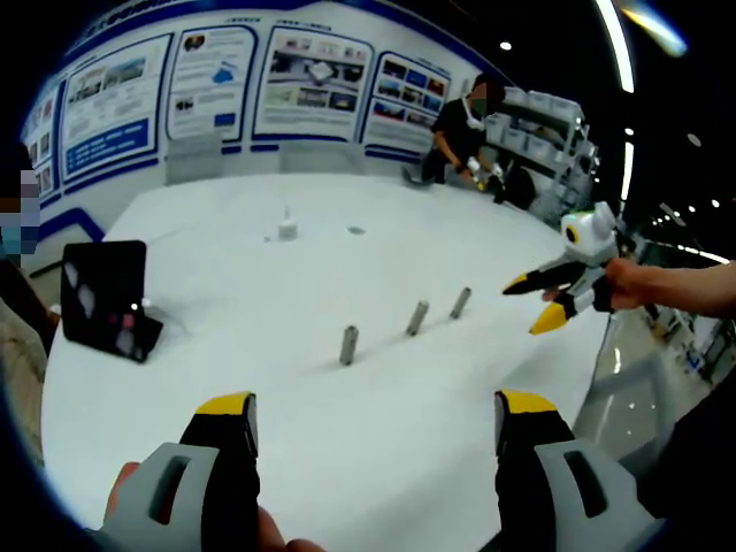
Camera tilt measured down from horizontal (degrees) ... 34 degrees
